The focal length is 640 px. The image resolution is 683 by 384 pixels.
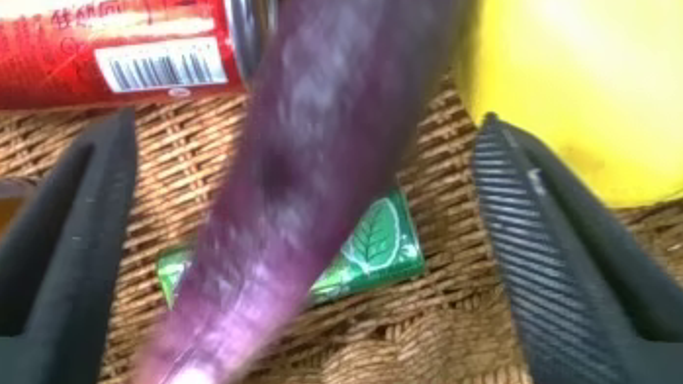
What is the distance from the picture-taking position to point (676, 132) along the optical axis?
0.494ft

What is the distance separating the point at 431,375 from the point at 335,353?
54 mm

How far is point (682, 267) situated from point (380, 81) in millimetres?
102

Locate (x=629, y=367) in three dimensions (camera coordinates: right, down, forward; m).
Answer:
(0.035, 0.022, 0.085)

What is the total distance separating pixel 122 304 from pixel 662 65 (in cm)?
18.5

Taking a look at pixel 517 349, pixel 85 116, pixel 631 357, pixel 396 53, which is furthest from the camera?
pixel 85 116

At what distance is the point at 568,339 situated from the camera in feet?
0.33

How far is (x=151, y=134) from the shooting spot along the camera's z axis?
0.733 feet

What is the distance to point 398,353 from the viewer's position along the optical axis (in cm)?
19.8

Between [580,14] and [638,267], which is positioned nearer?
[638,267]

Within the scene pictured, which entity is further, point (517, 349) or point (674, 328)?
point (517, 349)

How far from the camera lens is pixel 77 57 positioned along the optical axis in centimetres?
16.9

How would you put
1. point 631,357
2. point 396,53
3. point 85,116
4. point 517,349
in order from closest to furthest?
1. point 631,357
2. point 396,53
3. point 517,349
4. point 85,116

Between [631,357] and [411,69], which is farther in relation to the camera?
[411,69]

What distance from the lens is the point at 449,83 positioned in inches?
8.53

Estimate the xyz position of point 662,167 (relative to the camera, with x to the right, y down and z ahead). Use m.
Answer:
(0.072, -0.006, 0.155)

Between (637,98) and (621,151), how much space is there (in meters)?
0.01

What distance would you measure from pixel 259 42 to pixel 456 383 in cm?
10.2

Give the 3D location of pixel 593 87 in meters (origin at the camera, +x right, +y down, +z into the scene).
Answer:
(0.056, -0.024, 0.151)

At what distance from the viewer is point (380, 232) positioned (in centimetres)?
19.7

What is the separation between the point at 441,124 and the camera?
218mm

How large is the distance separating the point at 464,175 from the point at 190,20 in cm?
10.4

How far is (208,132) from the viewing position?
0.22 m
